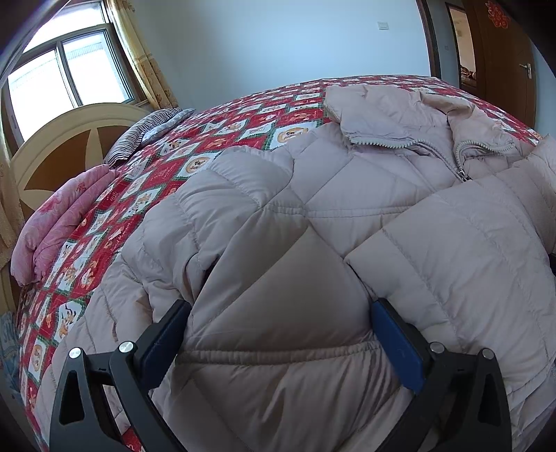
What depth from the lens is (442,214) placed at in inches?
3.74

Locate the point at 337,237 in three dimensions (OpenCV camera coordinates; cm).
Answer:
(3.2, -0.1, 11.5)

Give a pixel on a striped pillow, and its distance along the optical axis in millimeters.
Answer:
[148,126], 947 millimeters

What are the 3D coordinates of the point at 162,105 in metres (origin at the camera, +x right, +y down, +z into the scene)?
(-0.936, -1.071, 1.271)

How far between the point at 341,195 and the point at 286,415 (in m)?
0.128

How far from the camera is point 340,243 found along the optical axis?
113mm

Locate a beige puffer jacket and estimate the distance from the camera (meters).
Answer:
[348, 195], 0.135 meters

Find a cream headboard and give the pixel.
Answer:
[70,146]

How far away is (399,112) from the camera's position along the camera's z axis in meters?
0.220

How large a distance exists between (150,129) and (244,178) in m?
1.228

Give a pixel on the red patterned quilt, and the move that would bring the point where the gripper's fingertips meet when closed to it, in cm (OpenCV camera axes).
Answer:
(209, 146), offset (-15.7, -24.1, 29.3)

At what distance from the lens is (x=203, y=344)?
8.0 centimetres

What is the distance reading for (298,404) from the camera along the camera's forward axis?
0.214 ft

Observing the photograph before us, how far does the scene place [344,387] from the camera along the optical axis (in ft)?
0.224

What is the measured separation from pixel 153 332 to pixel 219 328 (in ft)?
0.096

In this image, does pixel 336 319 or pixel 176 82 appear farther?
pixel 176 82

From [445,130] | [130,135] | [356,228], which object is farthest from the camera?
[130,135]

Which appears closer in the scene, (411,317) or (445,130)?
(411,317)

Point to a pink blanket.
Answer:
[59,223]

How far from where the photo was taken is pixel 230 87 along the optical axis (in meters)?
1.666

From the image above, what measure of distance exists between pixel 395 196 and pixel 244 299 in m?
0.112

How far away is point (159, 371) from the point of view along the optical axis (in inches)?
2.49
